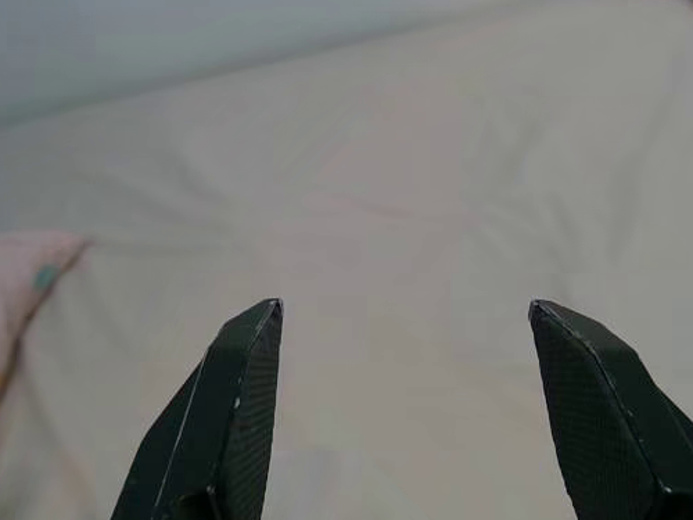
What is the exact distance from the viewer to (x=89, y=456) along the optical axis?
45.9cm

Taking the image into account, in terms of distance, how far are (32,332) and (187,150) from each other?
12.07 inches

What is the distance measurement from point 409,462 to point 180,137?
1.851 ft

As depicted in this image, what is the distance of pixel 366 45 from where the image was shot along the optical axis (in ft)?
2.789

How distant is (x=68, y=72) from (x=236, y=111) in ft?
0.932

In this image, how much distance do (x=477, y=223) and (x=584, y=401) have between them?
46.5 cm

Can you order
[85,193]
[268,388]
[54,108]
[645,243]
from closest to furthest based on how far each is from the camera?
1. [268,388]
2. [645,243]
3. [85,193]
4. [54,108]

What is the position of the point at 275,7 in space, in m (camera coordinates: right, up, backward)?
(-0.105, 0.371, -0.825)

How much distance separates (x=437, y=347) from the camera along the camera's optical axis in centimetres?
45.4

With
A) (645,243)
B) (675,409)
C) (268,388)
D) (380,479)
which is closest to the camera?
(675,409)

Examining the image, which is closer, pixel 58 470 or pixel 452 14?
pixel 58 470

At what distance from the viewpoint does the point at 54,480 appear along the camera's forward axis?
0.454 meters

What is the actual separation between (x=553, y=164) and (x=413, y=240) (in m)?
0.173

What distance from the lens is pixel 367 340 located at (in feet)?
1.548

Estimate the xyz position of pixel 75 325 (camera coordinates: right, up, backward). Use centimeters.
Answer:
(-26.5, -6.4, -56.3)

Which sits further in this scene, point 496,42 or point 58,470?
point 496,42

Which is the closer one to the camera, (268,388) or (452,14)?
(268,388)

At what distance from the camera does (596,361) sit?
0.275 ft

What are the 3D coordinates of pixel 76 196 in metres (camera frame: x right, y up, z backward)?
(-0.351, 0.083, -0.745)

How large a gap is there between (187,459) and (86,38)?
909 mm

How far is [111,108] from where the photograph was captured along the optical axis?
86.5 centimetres

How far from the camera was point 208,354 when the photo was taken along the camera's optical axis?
0.089 m

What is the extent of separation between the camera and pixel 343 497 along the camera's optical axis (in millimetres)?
389
